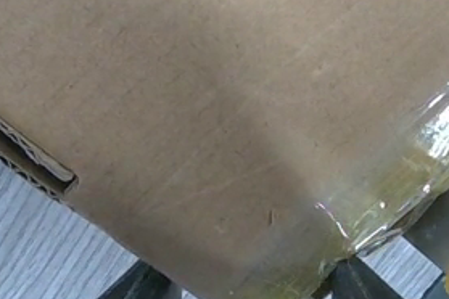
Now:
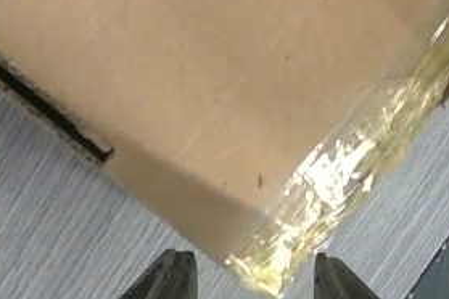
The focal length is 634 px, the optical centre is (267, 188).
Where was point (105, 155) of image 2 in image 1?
moved
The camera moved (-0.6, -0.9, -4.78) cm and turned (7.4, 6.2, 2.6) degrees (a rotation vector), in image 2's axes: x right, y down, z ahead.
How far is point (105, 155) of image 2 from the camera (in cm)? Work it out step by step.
Match in image 1: it moved, so can't triangulate
Depth by eye ≈ 12.8 cm
